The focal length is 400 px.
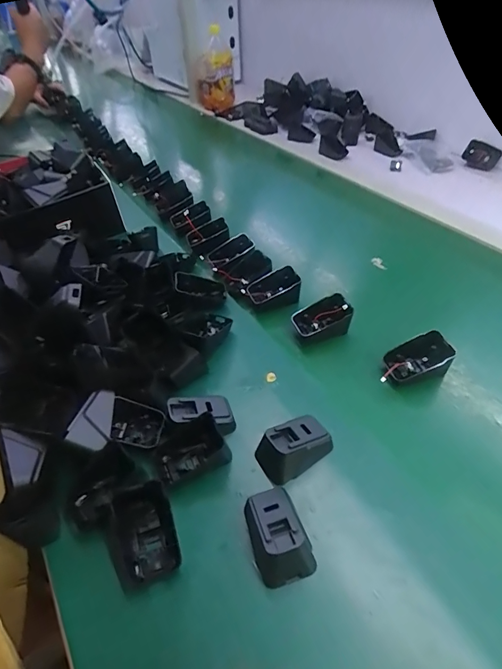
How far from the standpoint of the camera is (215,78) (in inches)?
46.28

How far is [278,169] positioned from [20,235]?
2.777ft

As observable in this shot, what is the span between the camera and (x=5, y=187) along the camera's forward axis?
0.614m

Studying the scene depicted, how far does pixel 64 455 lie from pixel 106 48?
88.89 inches

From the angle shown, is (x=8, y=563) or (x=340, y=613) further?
(x=8, y=563)

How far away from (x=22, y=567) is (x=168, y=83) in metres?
2.214

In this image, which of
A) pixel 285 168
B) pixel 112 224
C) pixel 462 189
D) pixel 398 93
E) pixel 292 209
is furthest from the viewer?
pixel 398 93

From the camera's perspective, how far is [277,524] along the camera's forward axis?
307 millimetres

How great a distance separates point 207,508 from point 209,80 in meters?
1.228

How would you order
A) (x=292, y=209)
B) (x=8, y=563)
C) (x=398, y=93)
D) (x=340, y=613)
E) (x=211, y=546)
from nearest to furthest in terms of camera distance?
(x=340, y=613), (x=211, y=546), (x=8, y=563), (x=292, y=209), (x=398, y=93)

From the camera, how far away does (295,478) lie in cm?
35.9

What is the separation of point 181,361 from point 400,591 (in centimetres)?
27.8

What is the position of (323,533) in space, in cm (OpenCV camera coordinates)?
(5.9, 16.3, 32.6)

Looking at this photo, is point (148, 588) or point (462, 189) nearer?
point (148, 588)

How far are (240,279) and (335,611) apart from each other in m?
0.407

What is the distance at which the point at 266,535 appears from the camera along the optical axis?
298 millimetres

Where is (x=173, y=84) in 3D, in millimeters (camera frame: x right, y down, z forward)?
(-397, -1276, 2030)

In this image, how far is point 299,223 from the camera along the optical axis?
144.5cm

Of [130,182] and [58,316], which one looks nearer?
[58,316]

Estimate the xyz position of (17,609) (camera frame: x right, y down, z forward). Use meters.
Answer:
(-0.241, 0.284, 0.412)

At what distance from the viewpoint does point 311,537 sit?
12.77 inches

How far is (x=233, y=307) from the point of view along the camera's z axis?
53.8cm

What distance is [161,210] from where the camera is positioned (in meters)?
0.748
